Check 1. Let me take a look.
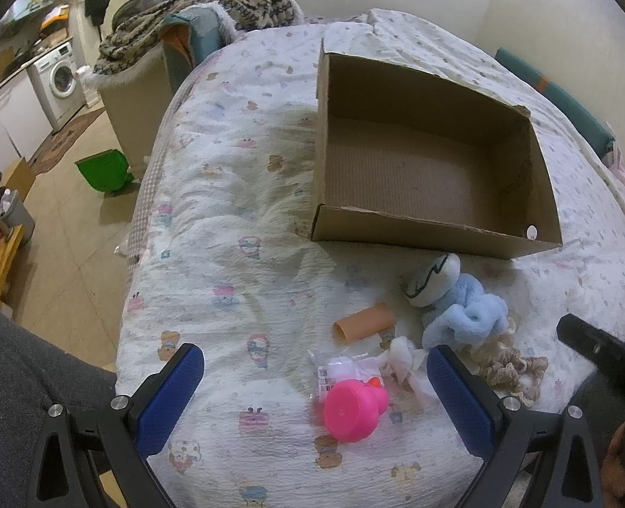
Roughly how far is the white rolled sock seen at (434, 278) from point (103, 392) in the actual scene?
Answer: 30.8 cm
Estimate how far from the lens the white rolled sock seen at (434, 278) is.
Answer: 20.0 cm
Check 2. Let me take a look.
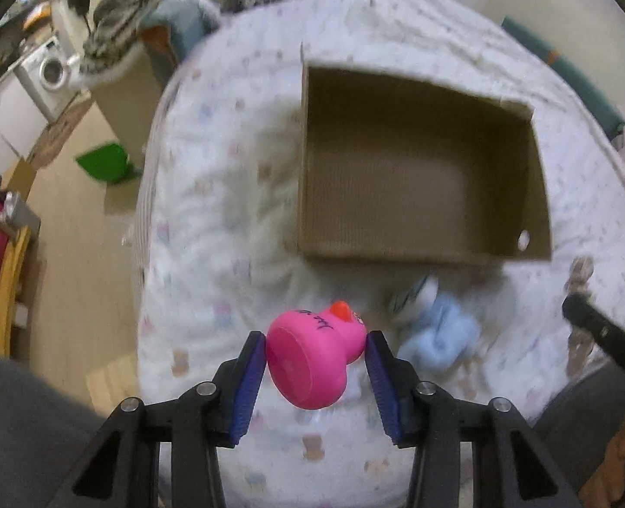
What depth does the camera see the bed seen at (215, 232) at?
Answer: 29.2 cm
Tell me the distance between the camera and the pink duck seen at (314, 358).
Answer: 8.8 cm
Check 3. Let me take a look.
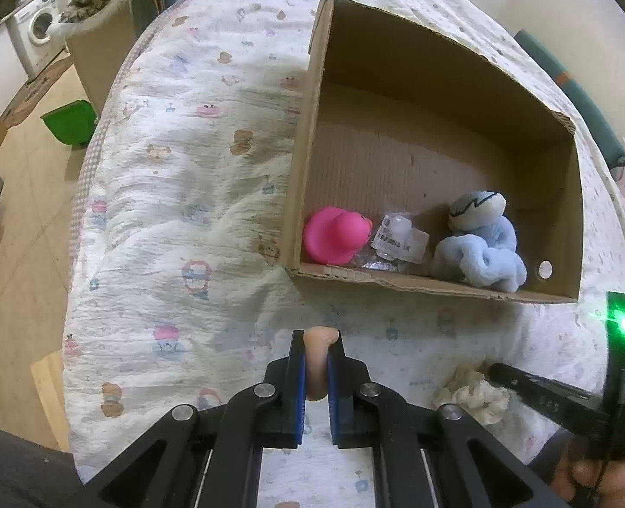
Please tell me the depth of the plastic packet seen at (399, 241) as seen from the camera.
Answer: 21.4 cm
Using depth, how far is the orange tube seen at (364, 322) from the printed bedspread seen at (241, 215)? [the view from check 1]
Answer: 17.2 cm
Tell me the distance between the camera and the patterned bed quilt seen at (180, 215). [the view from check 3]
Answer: 19.9 cm
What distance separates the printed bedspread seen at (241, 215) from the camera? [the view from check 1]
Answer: 28.5 cm
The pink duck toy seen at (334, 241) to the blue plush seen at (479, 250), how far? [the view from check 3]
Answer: 10.3 cm
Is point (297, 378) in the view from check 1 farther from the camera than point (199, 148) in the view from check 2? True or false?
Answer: false
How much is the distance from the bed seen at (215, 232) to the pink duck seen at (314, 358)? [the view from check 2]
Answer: 24.0 cm
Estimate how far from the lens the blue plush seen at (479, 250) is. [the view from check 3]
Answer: 15.8 cm
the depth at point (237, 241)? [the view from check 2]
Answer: 28.7 cm
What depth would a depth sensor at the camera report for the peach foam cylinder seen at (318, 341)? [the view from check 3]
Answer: 10.9 cm
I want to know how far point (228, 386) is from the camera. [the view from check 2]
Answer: 7.3 cm
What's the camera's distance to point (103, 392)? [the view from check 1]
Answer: 16.1 cm
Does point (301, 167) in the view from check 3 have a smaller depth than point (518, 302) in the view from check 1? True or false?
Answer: true
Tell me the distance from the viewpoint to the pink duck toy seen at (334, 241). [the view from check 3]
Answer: 18.6 cm
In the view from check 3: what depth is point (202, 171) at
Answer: 21.2 cm
